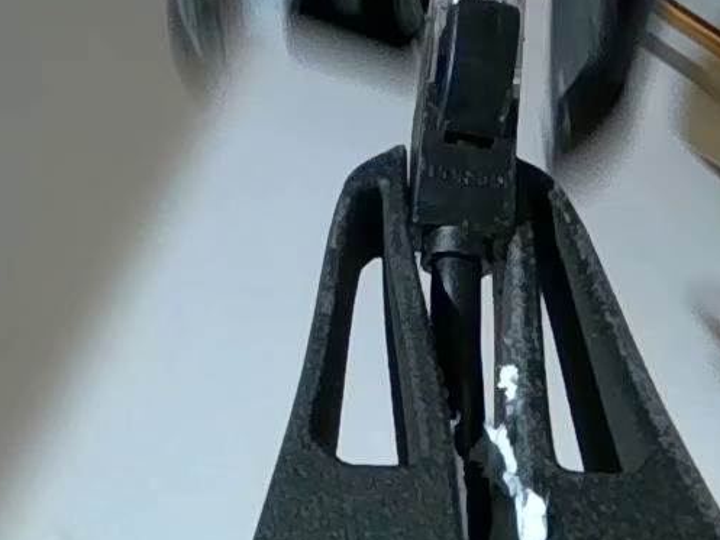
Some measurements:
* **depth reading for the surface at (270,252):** 41.2cm
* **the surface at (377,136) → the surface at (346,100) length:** 2.3cm
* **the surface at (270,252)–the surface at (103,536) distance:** 13.4cm
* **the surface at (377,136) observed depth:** 45.6cm
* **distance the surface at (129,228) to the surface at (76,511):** 11.3cm
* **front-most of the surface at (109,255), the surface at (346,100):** The surface at (109,255)
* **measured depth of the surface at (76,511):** 35.2cm
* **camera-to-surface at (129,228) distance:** 38.6cm
